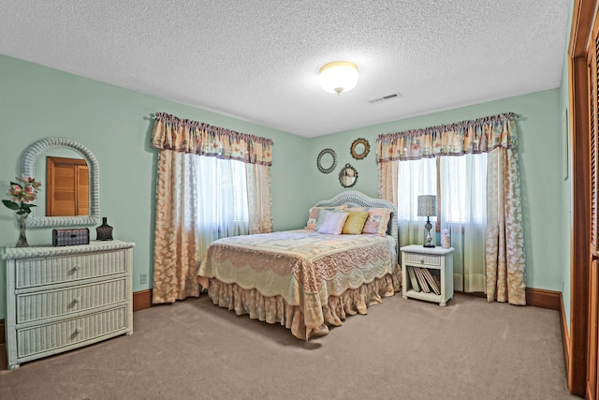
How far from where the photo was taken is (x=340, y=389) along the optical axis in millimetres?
1890

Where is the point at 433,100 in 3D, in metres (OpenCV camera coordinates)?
(1.63, -1.20, 3.66)

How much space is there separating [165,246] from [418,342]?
2.80 metres

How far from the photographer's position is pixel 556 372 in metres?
2.03

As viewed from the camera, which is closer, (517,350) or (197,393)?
(197,393)

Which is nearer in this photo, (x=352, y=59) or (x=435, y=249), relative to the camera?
(x=352, y=59)

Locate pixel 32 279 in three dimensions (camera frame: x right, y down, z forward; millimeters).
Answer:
(-2006, 597, 2266)

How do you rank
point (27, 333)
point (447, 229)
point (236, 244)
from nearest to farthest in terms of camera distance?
point (27, 333) < point (236, 244) < point (447, 229)

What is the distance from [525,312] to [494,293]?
0.40 meters

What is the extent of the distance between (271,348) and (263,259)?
803 millimetres

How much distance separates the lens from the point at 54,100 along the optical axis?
9.19ft

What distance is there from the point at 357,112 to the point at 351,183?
1.23 m

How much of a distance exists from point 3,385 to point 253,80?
3017mm

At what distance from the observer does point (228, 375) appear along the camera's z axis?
2057 mm

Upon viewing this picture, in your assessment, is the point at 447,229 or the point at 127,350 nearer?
the point at 127,350

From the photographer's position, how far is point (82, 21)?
206 cm

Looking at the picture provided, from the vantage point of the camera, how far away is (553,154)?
3279 millimetres

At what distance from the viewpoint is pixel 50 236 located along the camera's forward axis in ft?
9.02

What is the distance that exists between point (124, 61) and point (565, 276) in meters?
4.28

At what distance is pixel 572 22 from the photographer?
5.77 ft

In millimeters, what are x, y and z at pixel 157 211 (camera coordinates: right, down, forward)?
(-1616, 128, 3439)

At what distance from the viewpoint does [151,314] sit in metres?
3.19

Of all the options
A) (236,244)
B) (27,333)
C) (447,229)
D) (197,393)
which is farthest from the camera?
(447,229)
